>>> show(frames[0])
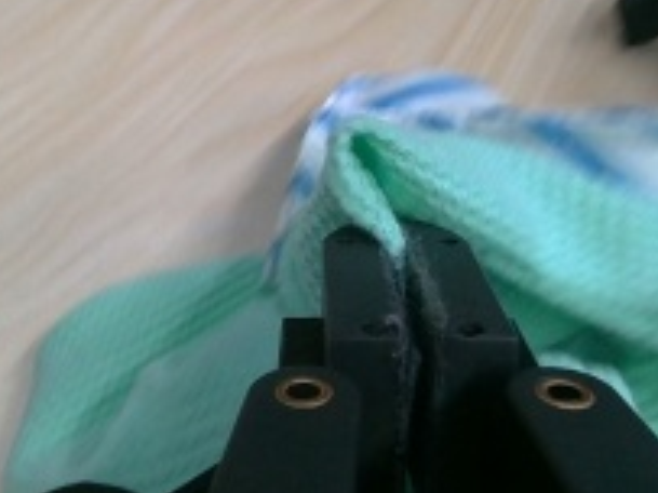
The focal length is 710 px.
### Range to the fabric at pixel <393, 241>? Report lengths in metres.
In camera coordinates, the fabric at pixel <393, 241> has a depth of 0.107 m.

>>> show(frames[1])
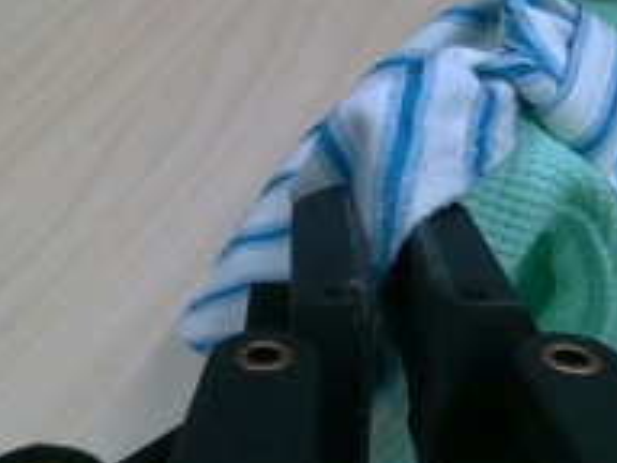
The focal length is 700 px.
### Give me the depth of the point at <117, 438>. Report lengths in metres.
The range from the camera to the point at <117, 438> is 0.196 m.

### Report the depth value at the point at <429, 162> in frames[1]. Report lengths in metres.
The range from the camera to the point at <429, 162> in frames[1] is 0.099 m.

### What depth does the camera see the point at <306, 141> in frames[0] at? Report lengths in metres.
The depth at the point at <306, 141> in frames[0] is 0.181 m.

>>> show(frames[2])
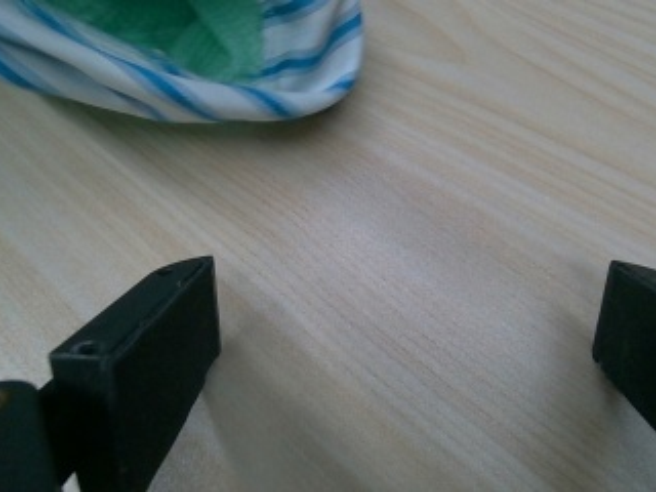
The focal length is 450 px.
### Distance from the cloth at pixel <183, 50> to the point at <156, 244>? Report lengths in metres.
The distance of the point at <156, 244> from the cloth at pixel <183, 50> is about 0.065 m.

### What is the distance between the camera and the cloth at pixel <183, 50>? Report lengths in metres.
The depth of the cloth at pixel <183, 50> is 0.141 m.

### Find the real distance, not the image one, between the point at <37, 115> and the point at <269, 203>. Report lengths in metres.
Measured in 3D, the distance from the point at <37, 115> to the point at <269, 203> is 0.081 m.

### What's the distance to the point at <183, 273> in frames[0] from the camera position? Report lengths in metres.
The camera is separated from the point at <183, 273> in frames[0] by 0.158 m.

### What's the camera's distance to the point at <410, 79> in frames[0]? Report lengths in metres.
The depth at the point at <410, 79> in frames[0] is 0.208 m.

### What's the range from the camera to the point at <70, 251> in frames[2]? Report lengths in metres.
Seen from the camera, the point at <70, 251> in frames[2] lies at a depth of 0.118 m.

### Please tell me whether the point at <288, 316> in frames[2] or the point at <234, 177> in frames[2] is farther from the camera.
Comparing the point at <234, 177> in frames[2] and the point at <288, 316> in frames[2], the more distant object is the point at <234, 177> in frames[2].

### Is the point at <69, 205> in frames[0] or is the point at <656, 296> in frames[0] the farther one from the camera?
Of the point at <69, 205> in frames[0] and the point at <656, 296> in frames[0], the one with the larger depth is the point at <69, 205> in frames[0].

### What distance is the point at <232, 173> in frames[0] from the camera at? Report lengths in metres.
The depth of the point at <232, 173> in frames[0] is 0.178 m.

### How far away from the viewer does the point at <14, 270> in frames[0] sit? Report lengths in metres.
The z-distance from the camera to the point at <14, 270> in frames[0] is 0.151 m.

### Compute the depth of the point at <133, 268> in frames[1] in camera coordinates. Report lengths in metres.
Along the camera's viewing axis, the point at <133, 268> in frames[1] is 0.228 m out.

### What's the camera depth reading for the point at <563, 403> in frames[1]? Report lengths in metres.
The distance from the camera to the point at <563, 403> in frames[1] comes out to 0.062 m.

